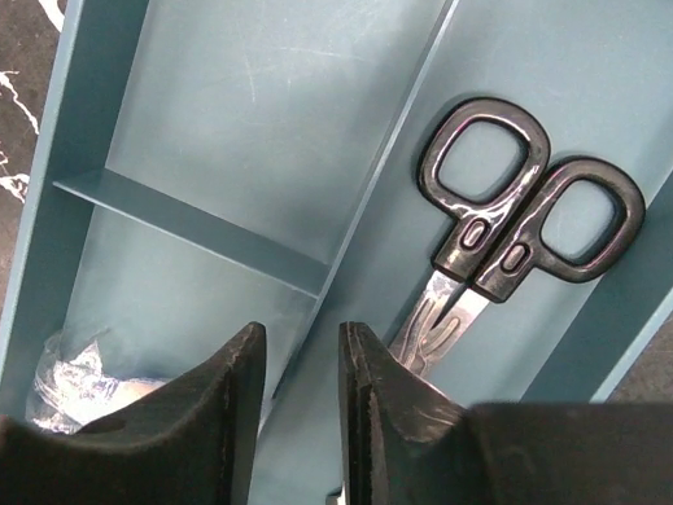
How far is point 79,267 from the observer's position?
0.160 meters

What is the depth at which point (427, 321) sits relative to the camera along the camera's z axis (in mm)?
152

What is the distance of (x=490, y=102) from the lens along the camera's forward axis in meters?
0.133

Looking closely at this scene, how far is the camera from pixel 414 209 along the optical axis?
5.74 inches

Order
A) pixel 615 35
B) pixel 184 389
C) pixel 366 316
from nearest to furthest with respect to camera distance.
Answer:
pixel 184 389, pixel 615 35, pixel 366 316

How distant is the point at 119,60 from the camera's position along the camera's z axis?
0.440ft

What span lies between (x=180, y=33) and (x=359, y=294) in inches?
3.47

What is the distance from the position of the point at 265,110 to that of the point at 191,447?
103 millimetres

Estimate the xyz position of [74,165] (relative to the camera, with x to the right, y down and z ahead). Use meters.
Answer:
(-0.069, -0.023, 0.134)

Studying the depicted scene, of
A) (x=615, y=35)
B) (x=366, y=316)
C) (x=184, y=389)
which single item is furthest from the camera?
(x=366, y=316)

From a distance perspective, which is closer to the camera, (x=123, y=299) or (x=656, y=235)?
(x=656, y=235)

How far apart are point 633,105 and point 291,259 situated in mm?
99

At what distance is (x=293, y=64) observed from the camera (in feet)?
0.454

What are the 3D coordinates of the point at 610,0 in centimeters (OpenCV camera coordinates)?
(6.8, -6.2, 12.8)

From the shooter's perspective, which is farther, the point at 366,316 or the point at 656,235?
the point at 366,316

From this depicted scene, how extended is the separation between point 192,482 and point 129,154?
0.373 ft

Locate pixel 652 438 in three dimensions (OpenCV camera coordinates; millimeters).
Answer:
(21, 12, 33)

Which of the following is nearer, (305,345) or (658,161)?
(658,161)

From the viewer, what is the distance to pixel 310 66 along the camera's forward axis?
0.138 metres

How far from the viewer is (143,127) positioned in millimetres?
146

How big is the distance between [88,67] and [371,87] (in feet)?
0.232

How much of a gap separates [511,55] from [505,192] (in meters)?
0.035

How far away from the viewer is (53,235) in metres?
0.138
